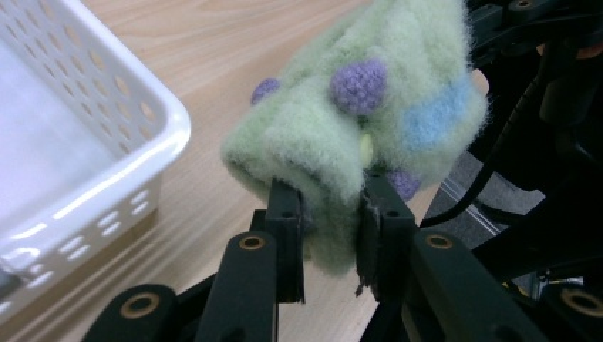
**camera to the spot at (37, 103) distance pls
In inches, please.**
~6.7 inches

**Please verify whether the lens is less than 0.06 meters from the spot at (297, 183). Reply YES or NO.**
NO

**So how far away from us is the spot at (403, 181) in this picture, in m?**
~0.098 meters

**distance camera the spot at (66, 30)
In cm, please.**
~12.4 centimeters

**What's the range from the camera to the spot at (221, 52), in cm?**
~24.5 centimeters

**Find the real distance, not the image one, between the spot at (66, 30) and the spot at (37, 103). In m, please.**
~0.073 meters

